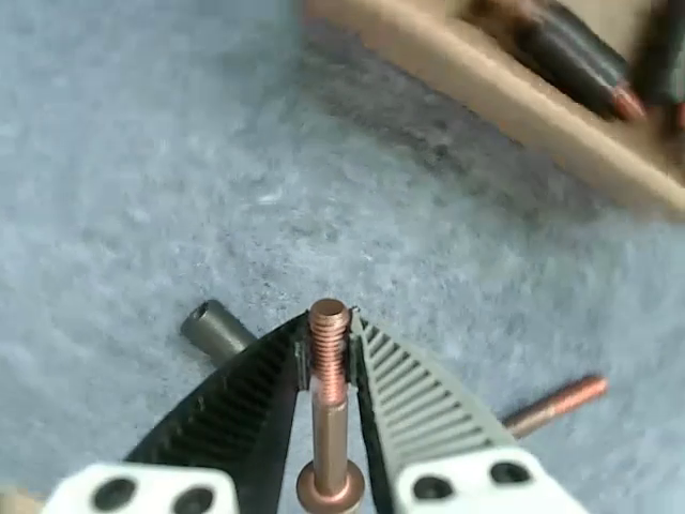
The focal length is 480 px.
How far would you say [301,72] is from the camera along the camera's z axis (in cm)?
17.1

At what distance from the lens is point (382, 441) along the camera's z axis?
84 mm

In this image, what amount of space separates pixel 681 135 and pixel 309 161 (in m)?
0.14

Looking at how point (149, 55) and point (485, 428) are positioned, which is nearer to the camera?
point (485, 428)

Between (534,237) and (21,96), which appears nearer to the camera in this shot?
(21,96)

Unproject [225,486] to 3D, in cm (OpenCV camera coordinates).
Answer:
(-1.7, 3.4, 7.2)

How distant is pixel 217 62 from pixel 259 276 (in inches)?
3.09

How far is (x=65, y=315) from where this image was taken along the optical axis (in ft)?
0.60

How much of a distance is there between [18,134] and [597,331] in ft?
0.78

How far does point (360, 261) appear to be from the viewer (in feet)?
0.63

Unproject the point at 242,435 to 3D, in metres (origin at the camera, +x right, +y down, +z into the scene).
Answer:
(-0.018, 0.032, 0.089)

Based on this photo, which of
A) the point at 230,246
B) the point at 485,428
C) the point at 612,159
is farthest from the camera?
the point at 230,246

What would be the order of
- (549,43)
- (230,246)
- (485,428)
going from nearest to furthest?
(485,428)
(549,43)
(230,246)

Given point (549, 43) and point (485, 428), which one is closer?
point (485, 428)

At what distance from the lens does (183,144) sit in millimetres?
173

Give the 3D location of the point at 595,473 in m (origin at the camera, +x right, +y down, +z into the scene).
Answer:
(0.122, 0.103, 0.233)

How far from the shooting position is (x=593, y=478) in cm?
23.3

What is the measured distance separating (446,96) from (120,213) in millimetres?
126

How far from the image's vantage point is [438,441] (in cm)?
8.4

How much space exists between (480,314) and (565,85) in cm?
9.2

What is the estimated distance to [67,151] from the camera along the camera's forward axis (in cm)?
16.9

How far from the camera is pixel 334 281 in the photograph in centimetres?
19.2

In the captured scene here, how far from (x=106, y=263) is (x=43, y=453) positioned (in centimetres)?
8.7
